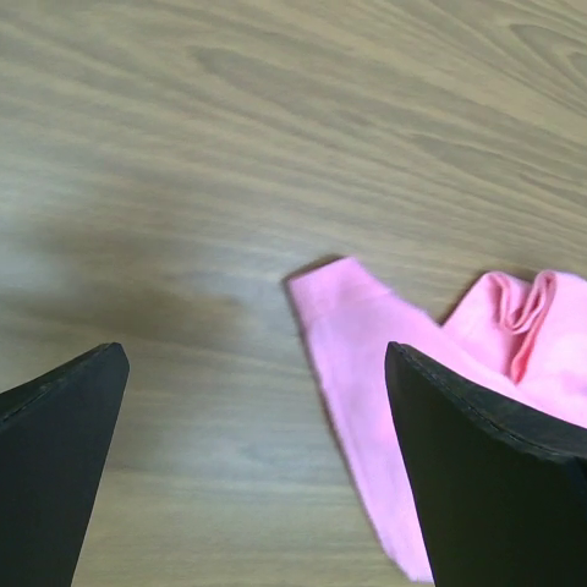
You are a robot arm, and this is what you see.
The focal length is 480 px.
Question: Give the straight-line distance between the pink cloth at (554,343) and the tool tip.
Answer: About 8.7 inches.

